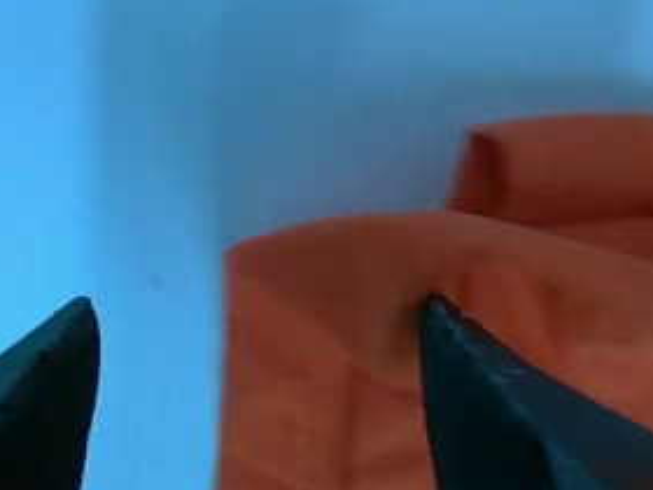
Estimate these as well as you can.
Depth comparison between the spot at <101, 451> and the spot at <276, 306>: which is farther?
A. the spot at <276, 306>
B. the spot at <101, 451>
-> B.
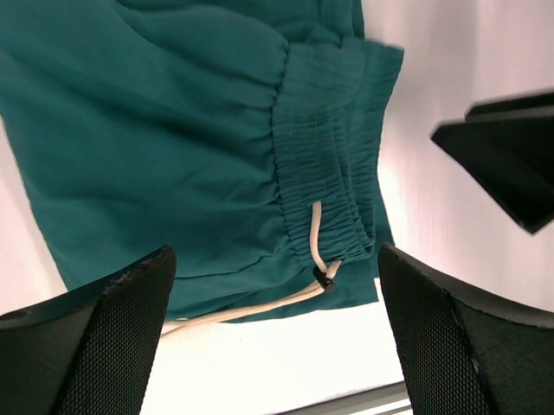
Depth comparison between the spot at <246, 278> and the spot at <472, 309>: which is farther?
A. the spot at <246, 278>
B. the spot at <472, 309>
-> A.
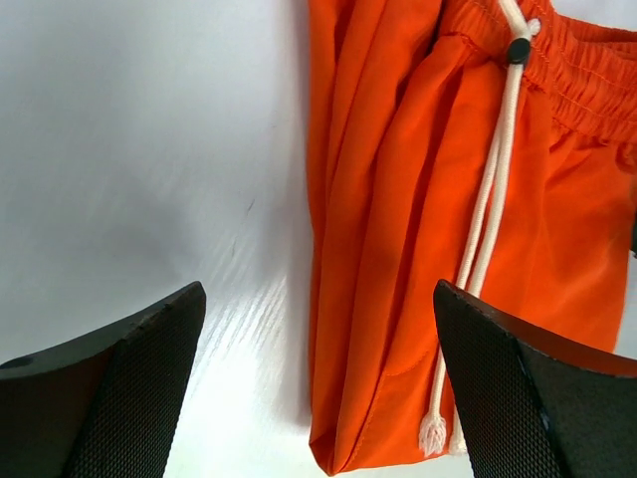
Depth comparison between the spot at <29, 205> and the spot at <322, 224>: which is farther?
A. the spot at <29, 205>
B. the spot at <322, 224>
-> B.
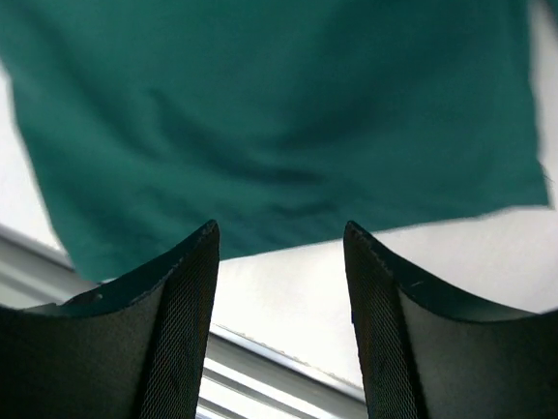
Depth comparison between the spot at <199, 187> and the spot at <336, 20>: which is farther?
A. the spot at <336, 20>
B. the spot at <199, 187>
-> B.
